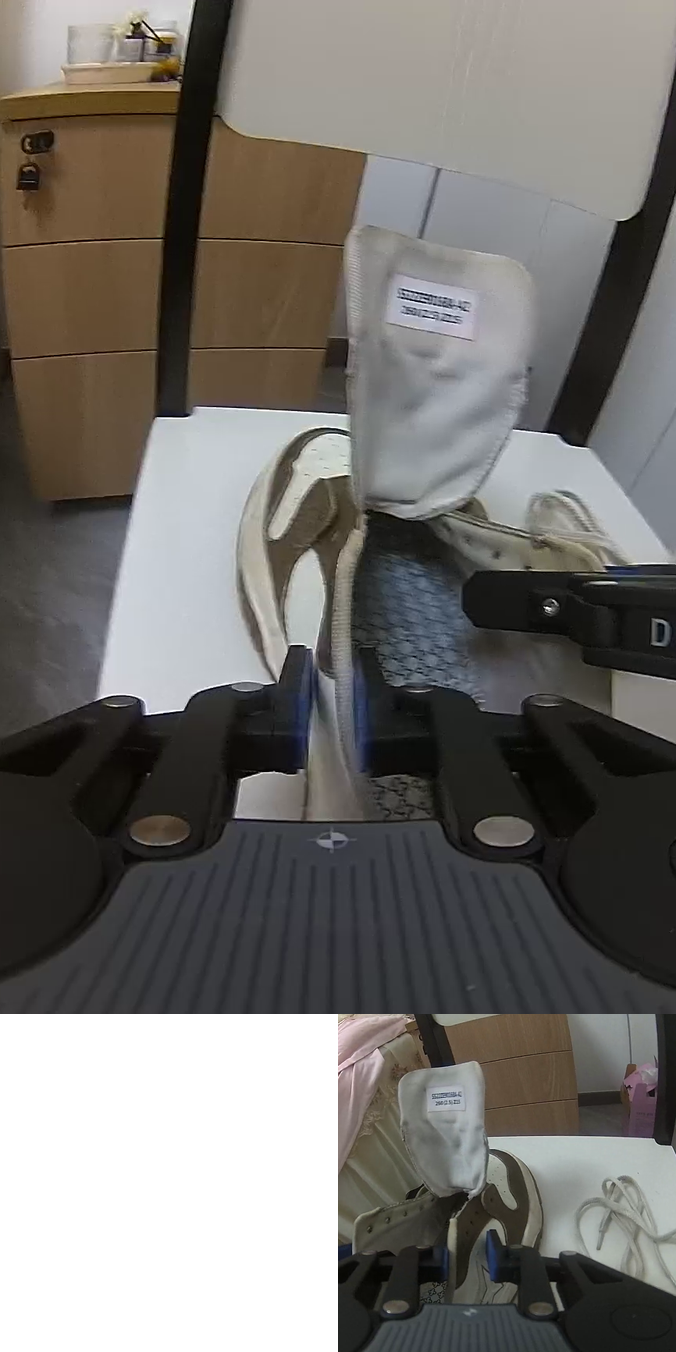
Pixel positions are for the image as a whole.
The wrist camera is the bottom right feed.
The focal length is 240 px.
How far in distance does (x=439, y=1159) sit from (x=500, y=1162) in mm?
93

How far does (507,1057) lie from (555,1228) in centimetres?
49.1

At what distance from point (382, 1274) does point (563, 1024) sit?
24.12 inches

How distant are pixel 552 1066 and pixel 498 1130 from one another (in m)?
0.260

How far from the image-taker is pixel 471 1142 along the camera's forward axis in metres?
0.159

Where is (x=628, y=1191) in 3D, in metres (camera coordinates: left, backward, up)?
(-0.139, -0.257, -0.010)

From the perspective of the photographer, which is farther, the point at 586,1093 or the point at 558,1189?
the point at 586,1093

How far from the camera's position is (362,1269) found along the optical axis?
67 millimetres

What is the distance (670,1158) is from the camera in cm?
27.3

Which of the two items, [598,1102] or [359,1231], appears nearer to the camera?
[359,1231]

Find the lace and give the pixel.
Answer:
(636, 1219)

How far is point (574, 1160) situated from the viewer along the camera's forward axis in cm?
30.9

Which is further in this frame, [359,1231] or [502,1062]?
[502,1062]

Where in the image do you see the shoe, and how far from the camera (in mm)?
(508, 1203), 209 mm

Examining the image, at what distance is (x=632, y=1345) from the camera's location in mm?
42

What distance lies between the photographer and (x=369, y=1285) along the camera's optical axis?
2.58 inches

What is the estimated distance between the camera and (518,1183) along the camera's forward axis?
0.233m

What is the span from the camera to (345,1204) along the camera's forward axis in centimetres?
44.5

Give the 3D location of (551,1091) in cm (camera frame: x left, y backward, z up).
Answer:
(-12.7, -63.2, 24.5)
